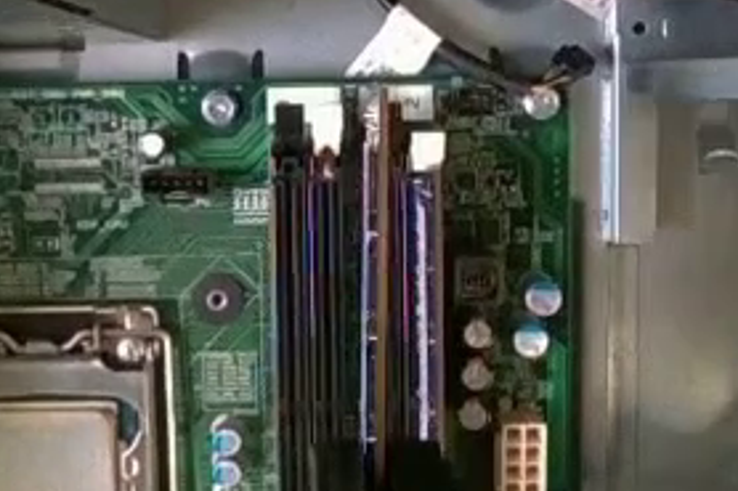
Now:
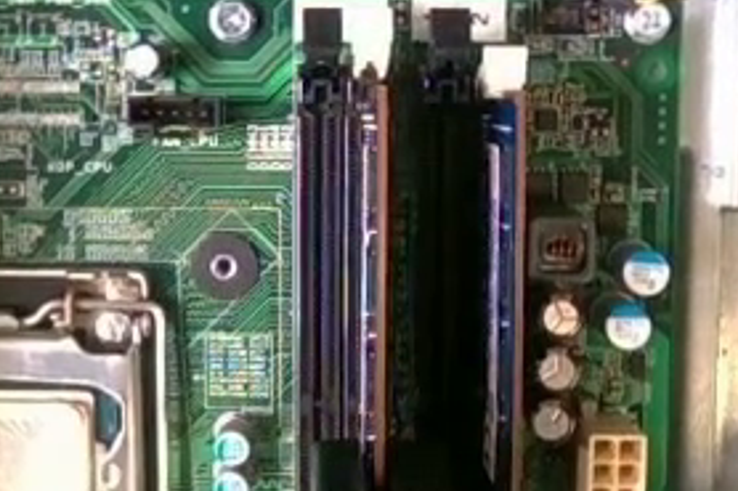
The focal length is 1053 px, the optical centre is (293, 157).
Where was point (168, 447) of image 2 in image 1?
[176, 443]
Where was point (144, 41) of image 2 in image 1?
[151, 126]
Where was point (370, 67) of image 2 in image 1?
[326, 147]
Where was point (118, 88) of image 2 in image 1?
[131, 163]
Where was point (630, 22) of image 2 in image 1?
[529, 104]
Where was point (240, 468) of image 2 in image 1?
[233, 457]
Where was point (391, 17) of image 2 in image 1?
[342, 105]
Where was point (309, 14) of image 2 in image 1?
[279, 107]
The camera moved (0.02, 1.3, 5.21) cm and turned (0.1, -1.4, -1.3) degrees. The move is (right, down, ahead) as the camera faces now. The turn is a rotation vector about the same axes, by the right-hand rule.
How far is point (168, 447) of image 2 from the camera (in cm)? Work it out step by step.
In image 1: (176, 443)
Lens distortion: small
Without the rotation = (176, 443) rotated by (-0.1, 1.4, 1.3) degrees = (195, 442)
Parallax in x = 195 − 168 = 27 px
Pixels from centre = 195 − 293 = -98 px
Depth = (focal length × move right − pixels from centre × move ahead) ÷ parallax = (1053 × 0.02 − (-98) × 5.21) ÷ 27 = (21.06 − (-510.58)) ÷ 27 = 531.64 ÷ 27 = 19.7 cm
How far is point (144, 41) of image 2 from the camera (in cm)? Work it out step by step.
In image 1: (151, 126)
Lens distortion: small
Without the rotation = (151, 126) rotated by (-0.1, 1.4, 1.3) degrees = (178, 125)
Parallax in y = 125 − 41 = 84 px
Pixels from centre = 125 − 157 = -32 px
Depth = (focal length × move down − pixels from centre × move ahead) ÷ parallax = (1053 × 1.3 − (-32) × 5.21) ÷ 84 = (1368.9 − (-166.72)) ÷ 84 = 1535.62 ÷ 84 = 18.3 cm
